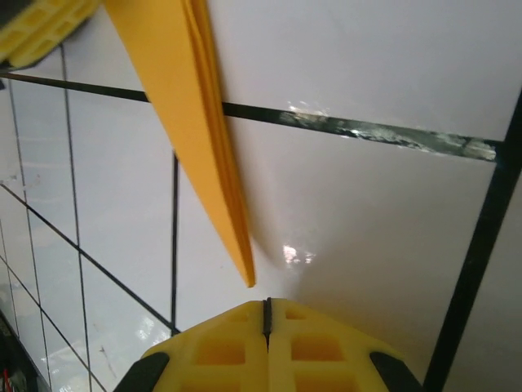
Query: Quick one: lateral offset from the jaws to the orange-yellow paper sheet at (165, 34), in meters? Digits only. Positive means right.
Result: -0.03
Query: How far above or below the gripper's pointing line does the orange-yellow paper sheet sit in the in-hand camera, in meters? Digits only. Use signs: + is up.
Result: 0.07
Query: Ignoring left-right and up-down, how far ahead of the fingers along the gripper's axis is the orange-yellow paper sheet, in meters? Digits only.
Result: 0.05
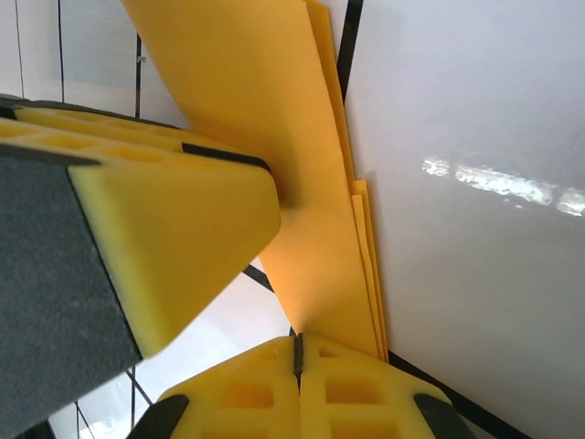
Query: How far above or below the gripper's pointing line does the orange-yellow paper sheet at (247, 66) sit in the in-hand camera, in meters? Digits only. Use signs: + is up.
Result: 0.07
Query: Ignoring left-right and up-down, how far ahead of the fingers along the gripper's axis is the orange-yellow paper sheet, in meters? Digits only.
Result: 0.03
